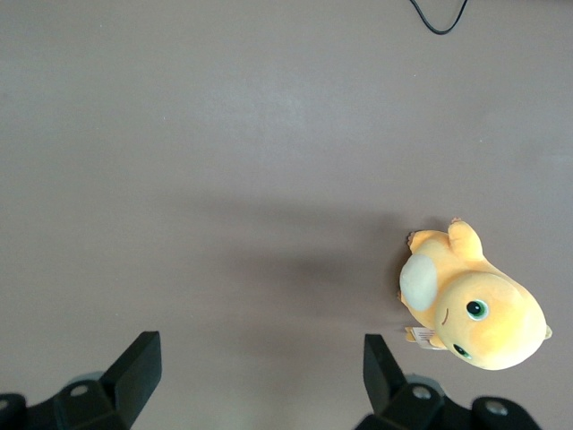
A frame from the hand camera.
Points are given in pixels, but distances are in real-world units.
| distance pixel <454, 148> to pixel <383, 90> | 14.3 cm. |
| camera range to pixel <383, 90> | 54.1 cm. |
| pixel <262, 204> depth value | 57.4 cm. |
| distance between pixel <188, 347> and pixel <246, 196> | 28.6 cm. |
